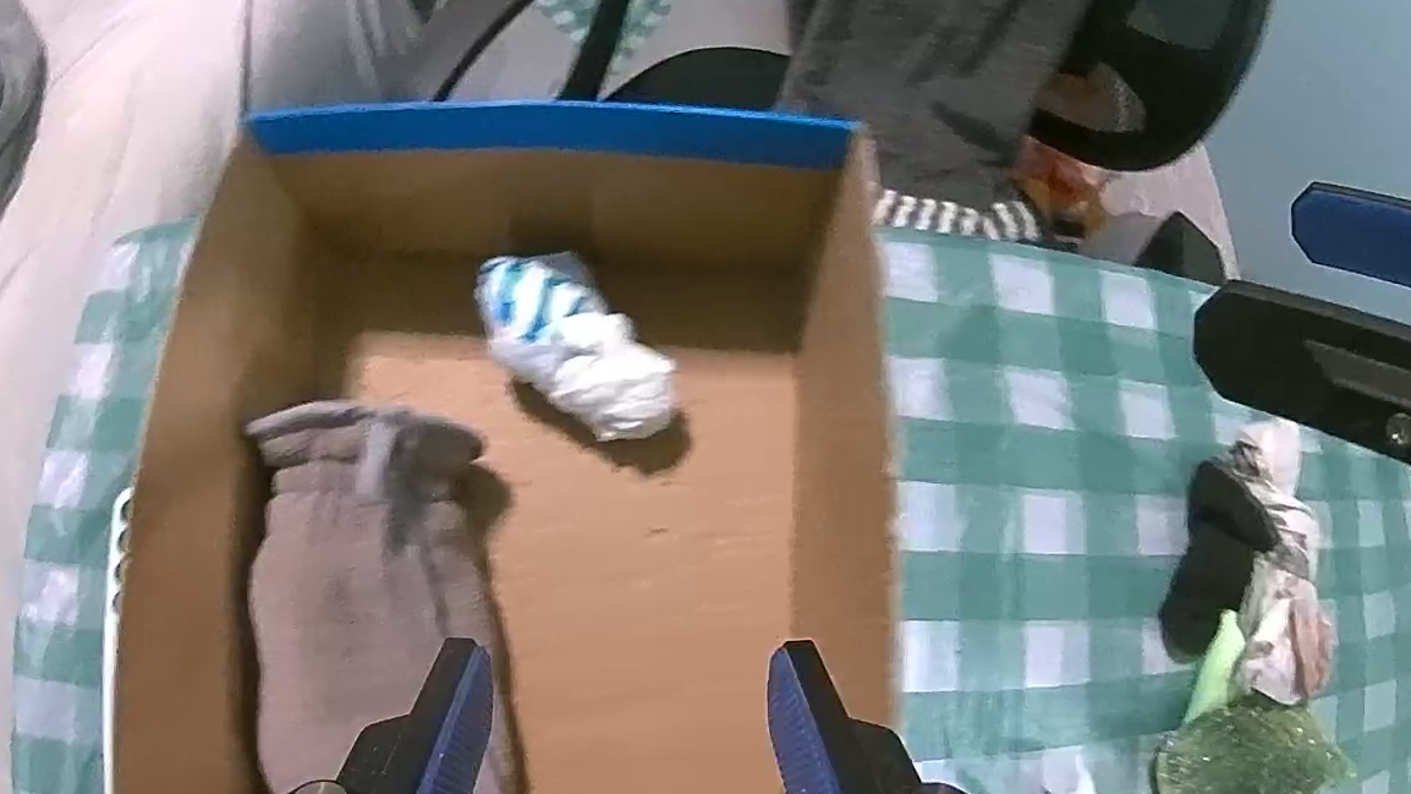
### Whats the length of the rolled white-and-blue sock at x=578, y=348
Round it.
9 centimetres

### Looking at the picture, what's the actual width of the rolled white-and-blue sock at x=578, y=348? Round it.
4 centimetres

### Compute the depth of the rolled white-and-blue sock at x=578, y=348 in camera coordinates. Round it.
28 centimetres

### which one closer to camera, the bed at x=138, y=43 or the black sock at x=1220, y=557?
the black sock

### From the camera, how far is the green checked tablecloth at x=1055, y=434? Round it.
31 centimetres

